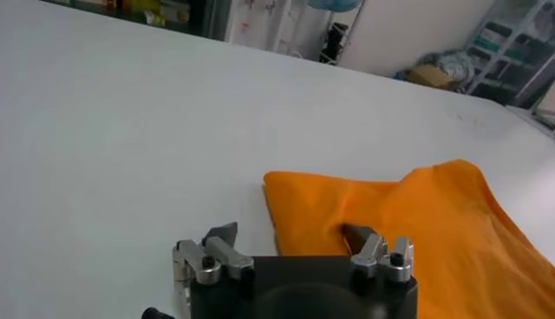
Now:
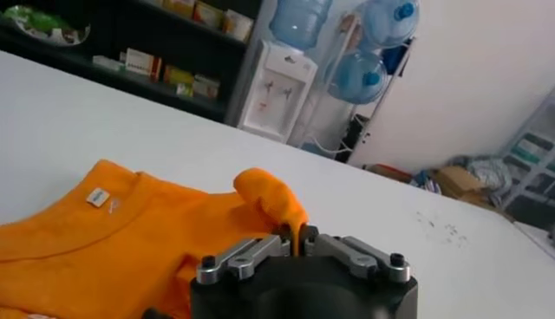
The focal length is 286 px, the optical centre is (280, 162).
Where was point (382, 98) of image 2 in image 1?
[364, 3]
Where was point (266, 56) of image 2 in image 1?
out of view
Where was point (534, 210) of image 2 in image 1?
[490, 95]
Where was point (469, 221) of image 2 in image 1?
[480, 111]
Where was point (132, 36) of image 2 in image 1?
out of view
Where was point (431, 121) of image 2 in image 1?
[404, 21]
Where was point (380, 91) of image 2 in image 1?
out of view
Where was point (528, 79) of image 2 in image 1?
out of view
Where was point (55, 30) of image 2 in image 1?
out of view
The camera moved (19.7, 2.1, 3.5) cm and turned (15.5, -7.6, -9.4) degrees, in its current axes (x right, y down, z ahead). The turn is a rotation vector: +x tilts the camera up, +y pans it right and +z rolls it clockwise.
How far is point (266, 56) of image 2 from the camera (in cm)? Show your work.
Same point in image 1: out of view, so can't triangulate
Estimated depth ~ 137.4 cm
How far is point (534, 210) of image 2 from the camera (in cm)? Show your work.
Same point in image 1: (490, 95)
Lens distortion: small
Corrected for the turn = (490, 95) rotated by (-15.5, 7.6, 9.4) degrees = (555, 212)
Parallax in x = 555 - 534 = 21 px
Pixels from centre = 555 - 280 = 275 px
Depth = (focal length * move right - pixels from centre * move ahead) / parallax = (286 * 19.7 - 275 * 3.5) / 21 = (5634.2 - 962.5) / 21 = 4671.7 / 21 = 222.5 cm
